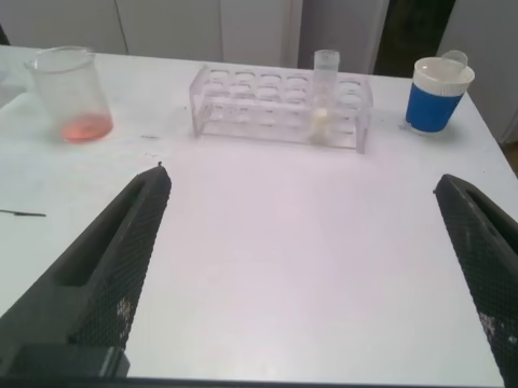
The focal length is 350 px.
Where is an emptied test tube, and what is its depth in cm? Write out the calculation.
Position in the image: (327, 58)
Opposite edges: (320, 143), (327, 49)
Size in pixels = sqrt((327 - 320)**2 + (143 - 49)**2) = 94 px
True size ~ 12.0 cm
Depth = focal length * true size / size in pixels = 350 * 12.0 / 94 = 44.7 cm
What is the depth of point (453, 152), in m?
0.484
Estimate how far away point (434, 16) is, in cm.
269.7
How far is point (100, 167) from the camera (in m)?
0.441
